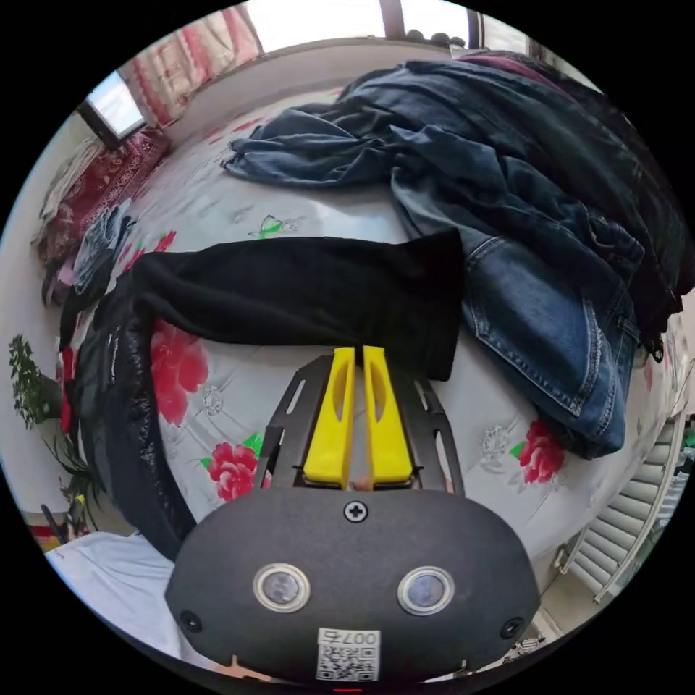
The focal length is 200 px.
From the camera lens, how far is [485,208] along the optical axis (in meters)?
0.140

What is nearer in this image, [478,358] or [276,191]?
[478,358]

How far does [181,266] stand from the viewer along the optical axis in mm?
206

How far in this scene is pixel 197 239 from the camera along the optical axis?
0.806ft

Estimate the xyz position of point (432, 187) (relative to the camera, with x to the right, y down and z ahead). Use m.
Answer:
(0.088, -0.176, 0.160)

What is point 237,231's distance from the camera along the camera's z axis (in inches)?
9.14

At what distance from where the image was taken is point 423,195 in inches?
6.50

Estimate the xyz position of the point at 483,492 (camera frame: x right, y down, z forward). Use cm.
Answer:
(12.6, 13.0, 14.0)

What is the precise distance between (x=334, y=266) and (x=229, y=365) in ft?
0.484

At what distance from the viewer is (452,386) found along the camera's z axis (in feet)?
0.536

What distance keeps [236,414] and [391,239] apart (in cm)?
24.3

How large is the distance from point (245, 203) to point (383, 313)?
294mm

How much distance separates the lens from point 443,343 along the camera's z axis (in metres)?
0.165

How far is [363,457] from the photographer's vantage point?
0.523 feet

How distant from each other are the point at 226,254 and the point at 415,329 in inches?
9.23

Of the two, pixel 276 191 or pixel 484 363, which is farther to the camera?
pixel 276 191

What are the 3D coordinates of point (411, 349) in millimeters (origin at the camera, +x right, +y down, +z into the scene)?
(53, -5, 169)

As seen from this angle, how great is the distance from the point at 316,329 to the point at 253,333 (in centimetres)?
6.6

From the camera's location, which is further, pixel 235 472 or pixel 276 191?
pixel 276 191

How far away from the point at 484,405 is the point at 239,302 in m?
0.256

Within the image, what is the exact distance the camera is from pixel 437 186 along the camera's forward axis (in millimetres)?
157
